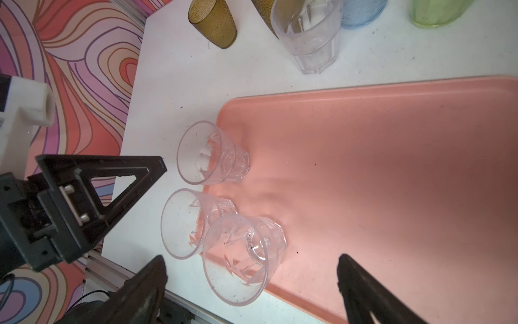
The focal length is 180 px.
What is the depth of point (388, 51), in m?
0.24
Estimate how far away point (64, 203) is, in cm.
11.7
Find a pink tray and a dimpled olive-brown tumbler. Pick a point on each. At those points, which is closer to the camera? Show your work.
Pink tray: at (382, 176), depth ≈ 21.4 cm
Dimpled olive-brown tumbler: at (211, 19), depth ≈ 32.1 cm
Depths: 21.4 < 32.1
Closer to the camera: pink tray
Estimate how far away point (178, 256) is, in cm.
22.9
